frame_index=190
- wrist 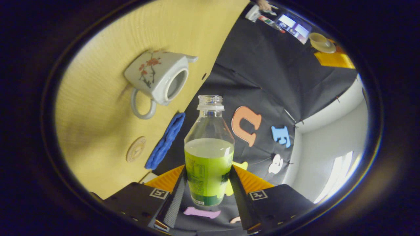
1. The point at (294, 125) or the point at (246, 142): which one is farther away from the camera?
point at (294, 125)
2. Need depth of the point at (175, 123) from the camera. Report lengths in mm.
476
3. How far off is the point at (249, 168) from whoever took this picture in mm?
757
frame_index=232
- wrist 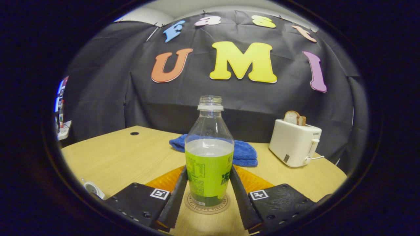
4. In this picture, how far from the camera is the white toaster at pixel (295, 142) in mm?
252
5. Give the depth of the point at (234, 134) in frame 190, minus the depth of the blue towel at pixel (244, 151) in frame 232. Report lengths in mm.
436
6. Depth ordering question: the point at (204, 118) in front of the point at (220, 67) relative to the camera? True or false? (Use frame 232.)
true
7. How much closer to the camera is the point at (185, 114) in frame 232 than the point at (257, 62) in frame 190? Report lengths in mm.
111
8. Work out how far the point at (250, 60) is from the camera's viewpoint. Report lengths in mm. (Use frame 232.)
443
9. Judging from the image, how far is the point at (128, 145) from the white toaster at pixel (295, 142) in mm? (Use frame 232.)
650
